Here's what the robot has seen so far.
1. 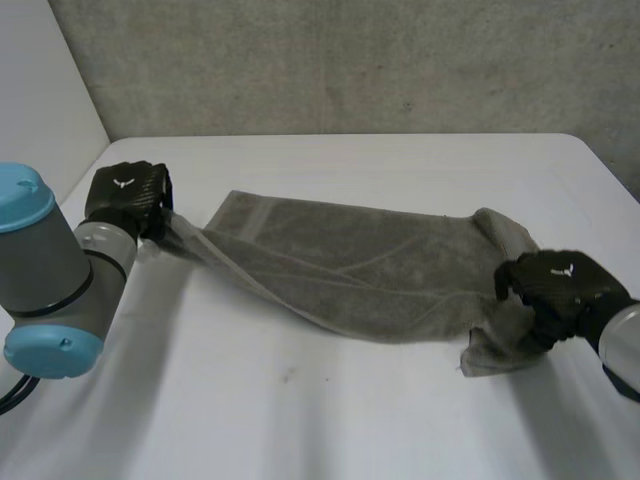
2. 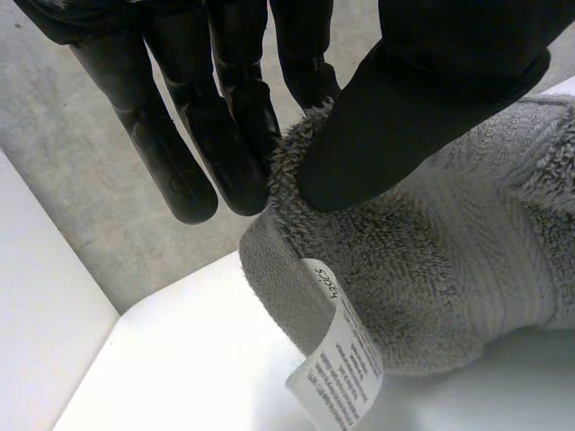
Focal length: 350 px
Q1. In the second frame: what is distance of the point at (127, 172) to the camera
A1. 60.0 cm

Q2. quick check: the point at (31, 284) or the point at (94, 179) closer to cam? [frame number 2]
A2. the point at (31, 284)

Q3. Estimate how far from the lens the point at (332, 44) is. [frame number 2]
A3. 60.6 cm

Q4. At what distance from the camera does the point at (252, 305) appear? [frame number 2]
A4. 45.0 cm

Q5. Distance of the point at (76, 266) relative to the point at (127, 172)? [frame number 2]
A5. 17.8 cm

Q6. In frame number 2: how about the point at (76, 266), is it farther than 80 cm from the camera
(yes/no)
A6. no

